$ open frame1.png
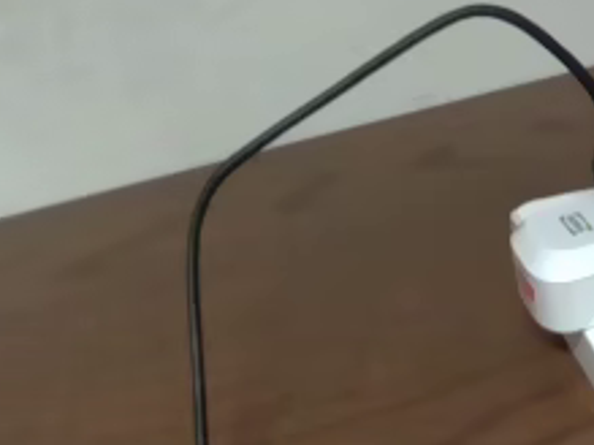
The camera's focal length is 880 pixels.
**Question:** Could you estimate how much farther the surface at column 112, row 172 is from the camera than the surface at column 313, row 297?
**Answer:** 19.2 cm.

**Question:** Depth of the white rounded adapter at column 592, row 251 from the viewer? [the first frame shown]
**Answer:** 32.5 cm.

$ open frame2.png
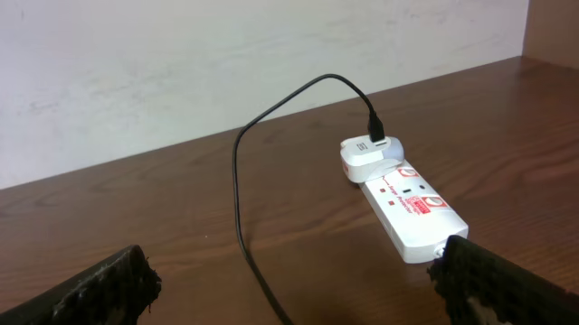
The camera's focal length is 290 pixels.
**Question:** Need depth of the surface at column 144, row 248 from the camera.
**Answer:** 36.2 cm.

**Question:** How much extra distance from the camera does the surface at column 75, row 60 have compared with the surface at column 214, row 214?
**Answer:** 13.6 cm.

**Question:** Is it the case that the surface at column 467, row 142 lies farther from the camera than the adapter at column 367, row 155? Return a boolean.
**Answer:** True

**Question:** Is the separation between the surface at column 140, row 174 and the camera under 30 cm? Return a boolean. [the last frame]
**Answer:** False

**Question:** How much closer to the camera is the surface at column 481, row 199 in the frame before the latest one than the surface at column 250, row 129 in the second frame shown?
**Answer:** 11.2 cm.

